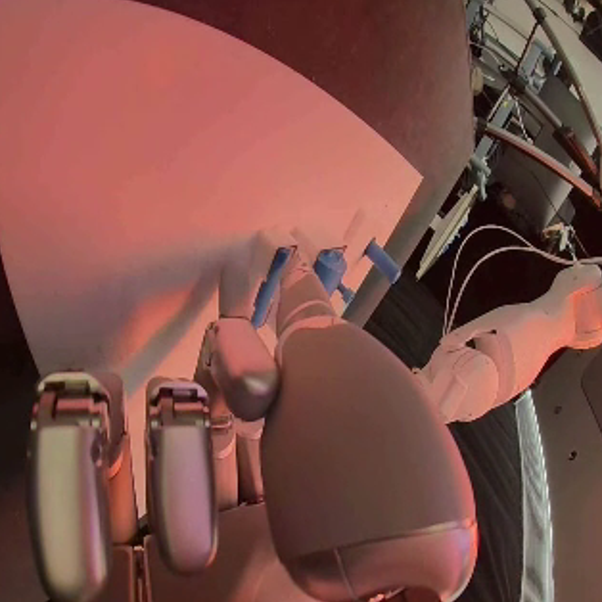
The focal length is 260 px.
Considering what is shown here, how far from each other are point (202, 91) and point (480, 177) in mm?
1450

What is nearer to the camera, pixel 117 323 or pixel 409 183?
pixel 117 323

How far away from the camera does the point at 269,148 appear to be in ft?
0.35

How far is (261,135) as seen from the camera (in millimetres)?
101

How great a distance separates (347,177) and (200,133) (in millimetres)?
116

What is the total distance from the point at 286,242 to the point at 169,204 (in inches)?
2.74

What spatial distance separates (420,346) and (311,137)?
193.4 centimetres

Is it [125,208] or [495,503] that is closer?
[125,208]

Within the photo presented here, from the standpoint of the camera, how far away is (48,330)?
0.06m

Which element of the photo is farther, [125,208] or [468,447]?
[468,447]

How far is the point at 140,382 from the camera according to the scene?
120 millimetres

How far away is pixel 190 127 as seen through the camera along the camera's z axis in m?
0.08

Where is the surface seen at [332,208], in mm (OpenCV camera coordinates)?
(23, -53, 181)

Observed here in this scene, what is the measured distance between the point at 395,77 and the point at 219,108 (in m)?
0.13

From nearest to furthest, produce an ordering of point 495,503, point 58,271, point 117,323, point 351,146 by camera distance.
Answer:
point 58,271, point 117,323, point 351,146, point 495,503

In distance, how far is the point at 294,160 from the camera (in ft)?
0.41

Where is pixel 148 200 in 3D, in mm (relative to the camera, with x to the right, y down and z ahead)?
(-51, -29, 77)

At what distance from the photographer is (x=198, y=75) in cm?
6.8

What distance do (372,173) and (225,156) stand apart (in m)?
0.14

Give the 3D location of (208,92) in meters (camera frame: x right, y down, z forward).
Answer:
(-0.029, -0.056, 0.074)

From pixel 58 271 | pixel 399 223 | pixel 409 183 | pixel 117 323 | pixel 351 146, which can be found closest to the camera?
pixel 58 271

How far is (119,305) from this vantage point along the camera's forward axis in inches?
3.43

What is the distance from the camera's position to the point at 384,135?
18.0cm
